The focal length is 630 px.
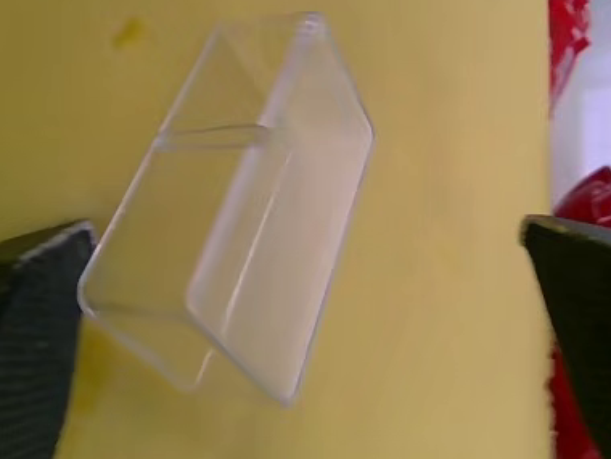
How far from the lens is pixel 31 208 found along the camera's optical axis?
0.087 metres

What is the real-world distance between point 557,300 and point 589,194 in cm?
46.3

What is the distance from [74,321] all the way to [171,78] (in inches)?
1.87

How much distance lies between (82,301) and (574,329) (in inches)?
2.72

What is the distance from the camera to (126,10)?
0.333 ft

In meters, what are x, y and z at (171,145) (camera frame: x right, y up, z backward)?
(-0.023, 0.015, -0.109)

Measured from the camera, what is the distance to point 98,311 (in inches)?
3.66

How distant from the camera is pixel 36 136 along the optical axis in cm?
8.7

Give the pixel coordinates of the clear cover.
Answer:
(238,224)

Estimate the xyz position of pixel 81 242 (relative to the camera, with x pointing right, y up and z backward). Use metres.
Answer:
(-0.033, -0.002, -0.090)

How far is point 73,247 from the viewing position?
0.087 metres

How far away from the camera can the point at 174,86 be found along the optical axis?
4.37 inches

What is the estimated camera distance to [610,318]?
8.1 centimetres

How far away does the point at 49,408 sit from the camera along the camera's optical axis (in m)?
0.078
